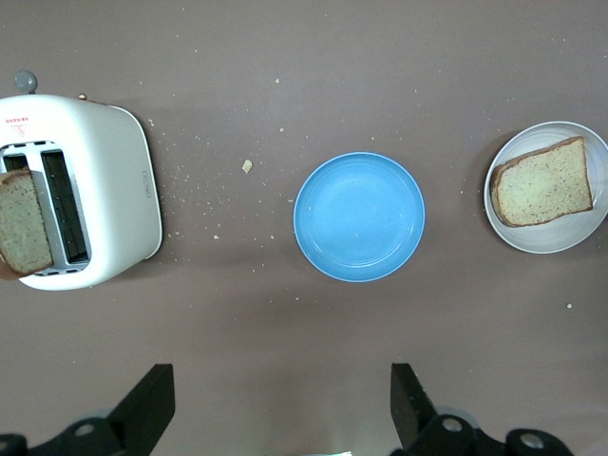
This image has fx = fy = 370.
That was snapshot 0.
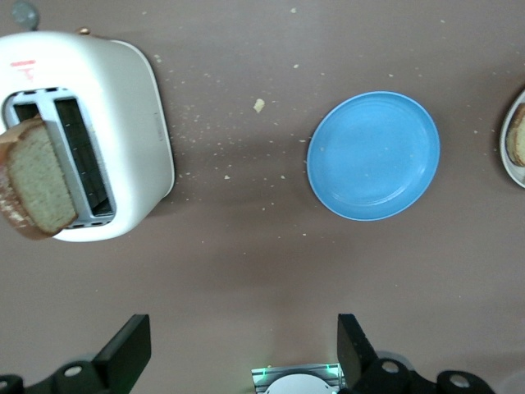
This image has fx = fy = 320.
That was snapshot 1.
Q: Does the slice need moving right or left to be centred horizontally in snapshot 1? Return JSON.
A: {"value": "right"}
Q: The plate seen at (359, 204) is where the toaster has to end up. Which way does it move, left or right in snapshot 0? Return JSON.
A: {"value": "right"}
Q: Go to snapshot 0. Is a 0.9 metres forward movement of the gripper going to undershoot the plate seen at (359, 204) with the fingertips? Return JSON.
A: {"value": false}
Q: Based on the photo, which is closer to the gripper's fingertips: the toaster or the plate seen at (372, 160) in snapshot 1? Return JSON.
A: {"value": "toaster"}
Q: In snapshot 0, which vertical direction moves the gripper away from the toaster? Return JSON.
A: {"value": "down"}
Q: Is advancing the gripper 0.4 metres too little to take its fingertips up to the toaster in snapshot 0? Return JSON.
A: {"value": false}
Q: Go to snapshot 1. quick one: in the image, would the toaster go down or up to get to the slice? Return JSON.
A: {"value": "down"}
